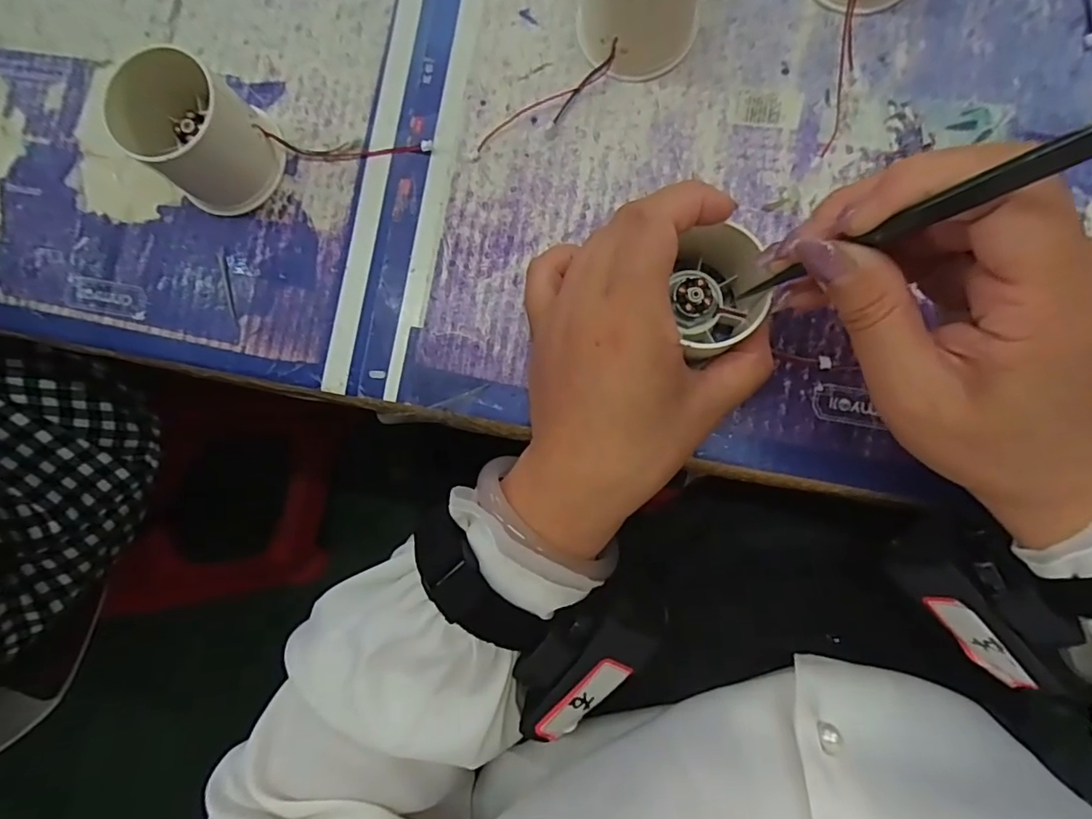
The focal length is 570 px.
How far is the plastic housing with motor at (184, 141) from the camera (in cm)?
26.1
